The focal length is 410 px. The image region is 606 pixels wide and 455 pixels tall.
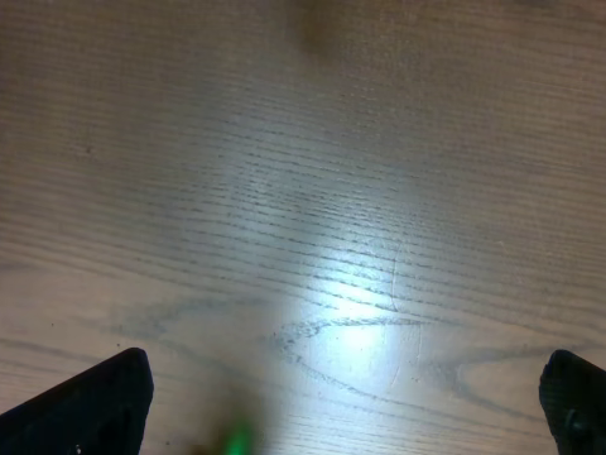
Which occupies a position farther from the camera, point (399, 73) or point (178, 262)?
point (178, 262)

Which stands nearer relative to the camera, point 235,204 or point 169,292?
point 235,204

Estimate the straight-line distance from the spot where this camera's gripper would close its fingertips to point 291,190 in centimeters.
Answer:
14.6

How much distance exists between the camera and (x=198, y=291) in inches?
10.47

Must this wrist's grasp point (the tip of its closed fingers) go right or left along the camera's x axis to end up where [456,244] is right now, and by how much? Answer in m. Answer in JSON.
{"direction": "right", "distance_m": 0.081}

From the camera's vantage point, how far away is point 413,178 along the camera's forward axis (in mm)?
218

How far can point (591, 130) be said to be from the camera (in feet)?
0.640

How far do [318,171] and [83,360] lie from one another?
0.723ft

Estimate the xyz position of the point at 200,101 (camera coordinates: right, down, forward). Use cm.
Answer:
(-5.2, -6.4, 21.4)

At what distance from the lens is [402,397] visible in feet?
0.943

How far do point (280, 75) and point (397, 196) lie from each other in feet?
0.287

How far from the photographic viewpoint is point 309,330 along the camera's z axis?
27.0 centimetres

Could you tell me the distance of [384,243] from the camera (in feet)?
0.776

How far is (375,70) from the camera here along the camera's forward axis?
196mm

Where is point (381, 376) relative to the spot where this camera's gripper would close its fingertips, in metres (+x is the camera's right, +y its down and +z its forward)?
(0.047, 0.069, 0.186)

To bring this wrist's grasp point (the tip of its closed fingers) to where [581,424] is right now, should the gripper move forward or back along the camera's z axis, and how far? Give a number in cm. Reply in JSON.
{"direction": "back", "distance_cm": 2.0}

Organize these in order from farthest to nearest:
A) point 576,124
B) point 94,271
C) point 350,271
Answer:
point 94,271, point 350,271, point 576,124

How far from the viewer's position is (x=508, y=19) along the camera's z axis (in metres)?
0.179

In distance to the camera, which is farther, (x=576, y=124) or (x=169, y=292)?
(x=169, y=292)

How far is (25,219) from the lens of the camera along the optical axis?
0.256m

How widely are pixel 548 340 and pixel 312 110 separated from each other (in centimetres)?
20.9

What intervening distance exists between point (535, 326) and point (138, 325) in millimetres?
261

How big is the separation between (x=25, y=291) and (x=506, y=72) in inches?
12.36

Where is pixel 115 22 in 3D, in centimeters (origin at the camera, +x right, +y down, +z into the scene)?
(-8.8, -9.7, 20.2)

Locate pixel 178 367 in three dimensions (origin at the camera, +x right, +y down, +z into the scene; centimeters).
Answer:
(-8.7, 9.8, 29.6)

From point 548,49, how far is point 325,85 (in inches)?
4.24

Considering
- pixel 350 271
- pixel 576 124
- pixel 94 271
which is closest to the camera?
pixel 576 124
